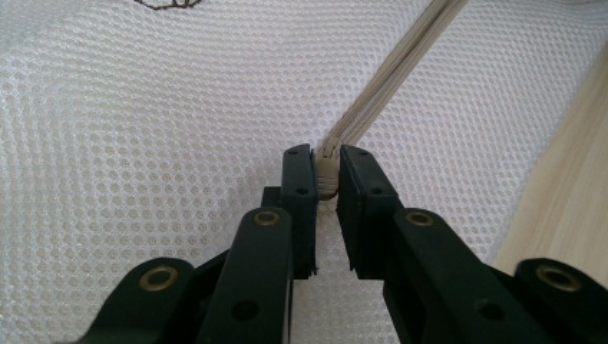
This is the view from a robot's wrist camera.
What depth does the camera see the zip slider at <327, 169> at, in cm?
The camera is 11.3 centimetres from the zip slider at <327, 169>.

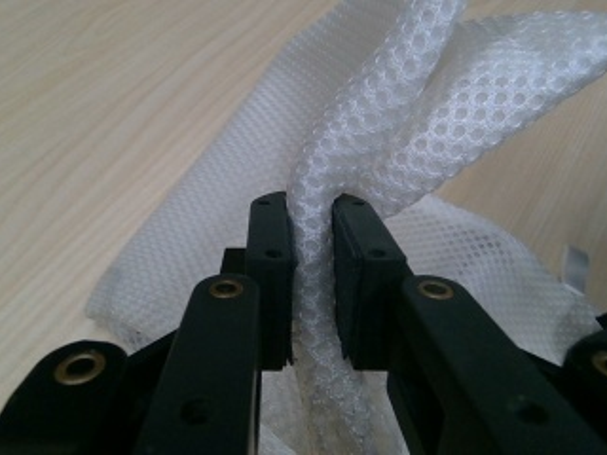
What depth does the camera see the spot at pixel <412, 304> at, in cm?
The camera is 7.1 centimetres from the spot at pixel <412, 304>.

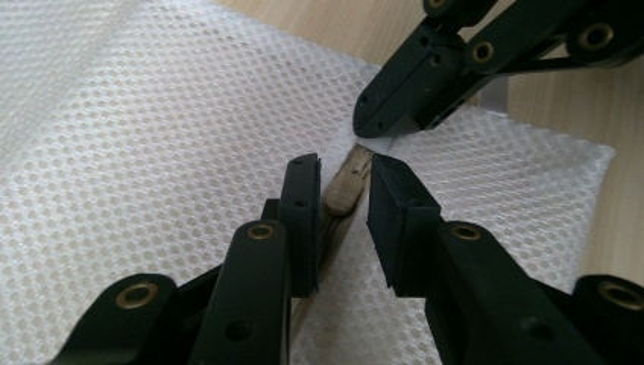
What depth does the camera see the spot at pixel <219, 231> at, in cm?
The camera is 11.2 centimetres from the spot at pixel <219, 231>.

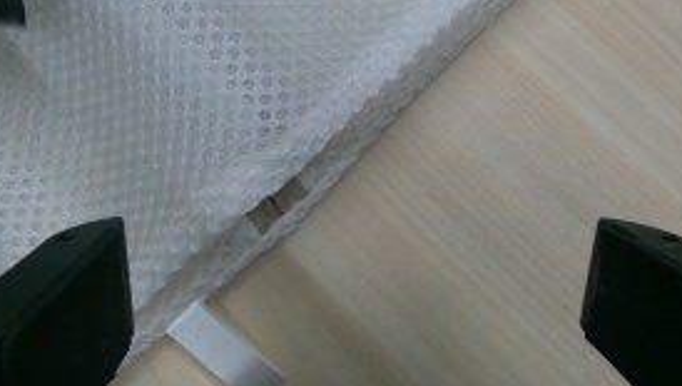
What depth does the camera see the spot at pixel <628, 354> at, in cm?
The camera is 8.5 centimetres from the spot at pixel <628, 354>.

